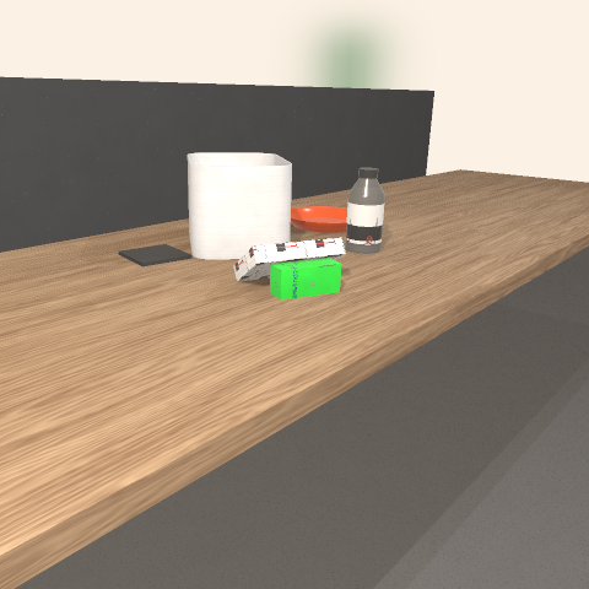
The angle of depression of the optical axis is 19°.
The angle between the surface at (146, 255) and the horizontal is 1°.
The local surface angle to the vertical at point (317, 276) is 0°.
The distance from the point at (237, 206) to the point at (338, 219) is 36.2 cm.
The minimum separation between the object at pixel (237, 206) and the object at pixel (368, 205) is 9.4 cm.
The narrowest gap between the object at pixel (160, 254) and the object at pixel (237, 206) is 0.8 cm.
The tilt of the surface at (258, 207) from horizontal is 90°.
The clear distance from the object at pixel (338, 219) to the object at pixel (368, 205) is 7.2 cm.
